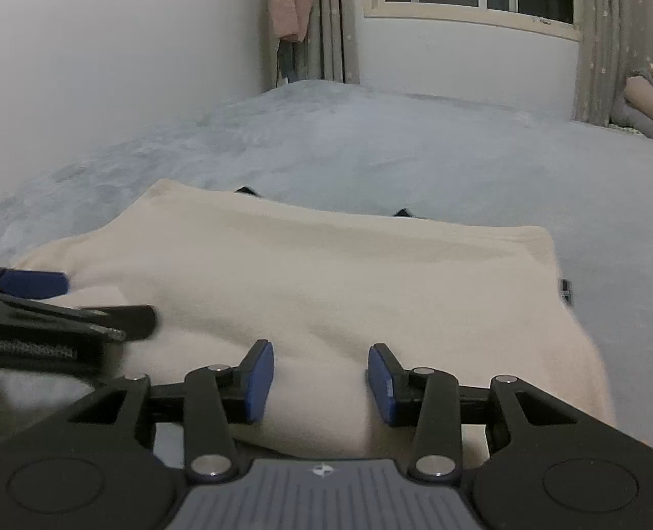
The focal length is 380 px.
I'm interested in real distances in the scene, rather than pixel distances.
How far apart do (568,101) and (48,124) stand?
2.71 m

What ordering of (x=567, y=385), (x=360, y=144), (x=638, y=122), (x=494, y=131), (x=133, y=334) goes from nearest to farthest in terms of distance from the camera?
(x=567, y=385), (x=133, y=334), (x=360, y=144), (x=494, y=131), (x=638, y=122)

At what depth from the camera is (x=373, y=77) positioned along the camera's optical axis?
224.6 centimetres

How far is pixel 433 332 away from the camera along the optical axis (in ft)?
0.52

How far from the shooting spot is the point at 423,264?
238 millimetres

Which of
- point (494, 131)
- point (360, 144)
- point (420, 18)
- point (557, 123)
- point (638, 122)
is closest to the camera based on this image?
point (360, 144)

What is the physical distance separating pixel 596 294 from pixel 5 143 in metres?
1.45

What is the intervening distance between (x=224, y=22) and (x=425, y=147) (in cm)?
182.6

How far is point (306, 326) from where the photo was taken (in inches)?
6.38

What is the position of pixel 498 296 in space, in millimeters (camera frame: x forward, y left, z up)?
(203, -99, -18)

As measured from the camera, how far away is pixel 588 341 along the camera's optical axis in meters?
0.16

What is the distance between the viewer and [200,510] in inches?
1.81

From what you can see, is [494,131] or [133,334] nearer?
[133,334]

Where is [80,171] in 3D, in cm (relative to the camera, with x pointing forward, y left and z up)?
(49.0, 38.0, 14.5)

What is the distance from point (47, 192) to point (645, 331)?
66.8 centimetres

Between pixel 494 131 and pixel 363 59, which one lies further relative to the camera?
pixel 363 59

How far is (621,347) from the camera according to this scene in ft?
0.60

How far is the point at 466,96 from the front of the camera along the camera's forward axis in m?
2.12

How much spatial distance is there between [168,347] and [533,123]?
1.06 meters

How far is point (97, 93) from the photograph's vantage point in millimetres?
1177

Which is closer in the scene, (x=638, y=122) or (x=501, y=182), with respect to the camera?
(x=501, y=182)

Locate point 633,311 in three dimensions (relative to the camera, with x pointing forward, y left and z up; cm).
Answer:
(21.2, -22.5, -3.5)

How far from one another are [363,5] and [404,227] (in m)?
2.40
